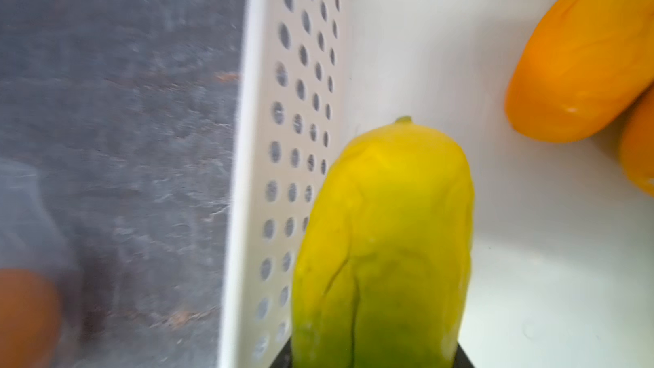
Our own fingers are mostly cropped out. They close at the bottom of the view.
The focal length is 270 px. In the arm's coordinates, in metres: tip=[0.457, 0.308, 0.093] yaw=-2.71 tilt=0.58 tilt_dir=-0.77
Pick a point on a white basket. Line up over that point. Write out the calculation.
White basket: pixel (587, 253)
Where the gripper would land: (368, 352)
Error right in the picture ~ 0.100 m
Error up in the picture ~ 0.028 m
Picture right, in the arm's axes = (cos(yaw), sin(yaw)) = (cos(-2.71), sin(-2.71)) = (-0.908, -0.418)
Picture up, in the arm's axes = (-sin(yaw), cos(yaw)) = (0.418, -0.908)
Move = error right * picture right + error up * picture up = 0.100 * (-0.908, -0.418) + 0.028 * (0.418, -0.908) = (-0.079, -0.067) m
Target = tip + move = (0.457, 0.308) + (-0.079, -0.067) = (0.378, 0.241) m
Length of the move = sqrt((-0.079)**2 + (-0.067)**2) = 0.104 m
Lined up before the move (within 0.02 m)? 0.104 >= 0.02, so no
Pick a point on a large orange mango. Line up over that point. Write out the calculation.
Large orange mango: pixel (630, 12)
Where the gripper would land: (368, 352)
Error right in the picture ~ 0.094 m
Error up in the picture ~ 0.115 m
Picture right, in the arm's axes = (cos(yaw), sin(yaw)) = (cos(-2.71), sin(-2.71)) = (-0.908, -0.418)
Picture up, in the arm's axes = (-sin(yaw), cos(yaw)) = (0.418, -0.908)
Move = error right * picture right + error up * picture up = 0.094 * (-0.908, -0.418) + 0.115 * (0.418, -0.908) = (-0.037, -0.144) m
Target = tip + move = (0.457, 0.308) + (-0.037, -0.144) = (0.420, 0.164) m
Length of the move = sqrt((-0.037)**2 + (-0.144)**2) = 0.149 m
Lined up before the move (within 0.02 m)? 0.149 >= 0.02, so no
